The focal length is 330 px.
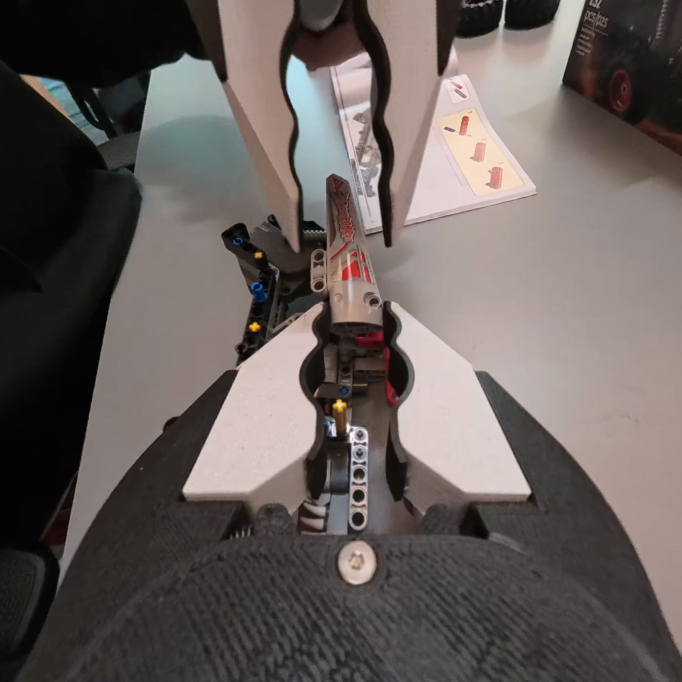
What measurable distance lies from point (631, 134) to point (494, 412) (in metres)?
0.296

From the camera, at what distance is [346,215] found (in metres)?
0.163

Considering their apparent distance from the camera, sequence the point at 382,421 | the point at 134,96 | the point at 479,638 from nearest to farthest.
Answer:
the point at 479,638, the point at 382,421, the point at 134,96

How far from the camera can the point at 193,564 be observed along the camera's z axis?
5.1 cm

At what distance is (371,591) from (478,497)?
2.7cm

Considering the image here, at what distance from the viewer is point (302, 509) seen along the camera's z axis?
0.135 metres

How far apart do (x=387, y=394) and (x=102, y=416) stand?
0.181m

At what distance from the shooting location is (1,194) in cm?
23.6

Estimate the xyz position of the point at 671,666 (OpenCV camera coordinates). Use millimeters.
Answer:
(44, 43, 42)

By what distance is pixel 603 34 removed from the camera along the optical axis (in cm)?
23.4

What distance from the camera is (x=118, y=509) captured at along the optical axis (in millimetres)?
63

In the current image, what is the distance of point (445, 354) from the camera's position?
0.098 meters

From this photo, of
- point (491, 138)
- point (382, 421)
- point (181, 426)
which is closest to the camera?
point (181, 426)

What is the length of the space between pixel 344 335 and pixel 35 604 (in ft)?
0.825

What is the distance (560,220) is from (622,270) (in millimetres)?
52

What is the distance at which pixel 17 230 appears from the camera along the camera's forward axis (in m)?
0.243

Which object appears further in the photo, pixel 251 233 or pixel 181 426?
pixel 251 233

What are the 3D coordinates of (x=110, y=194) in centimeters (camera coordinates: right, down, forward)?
(-21.2, -13.6, 31.2)

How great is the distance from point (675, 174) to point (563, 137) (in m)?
0.082

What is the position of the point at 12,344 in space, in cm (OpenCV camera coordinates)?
(-21.2, 0.2, 22.4)

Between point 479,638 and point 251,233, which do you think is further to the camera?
point 251,233

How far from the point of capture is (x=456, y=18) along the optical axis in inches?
4.42

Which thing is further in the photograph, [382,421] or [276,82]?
[382,421]
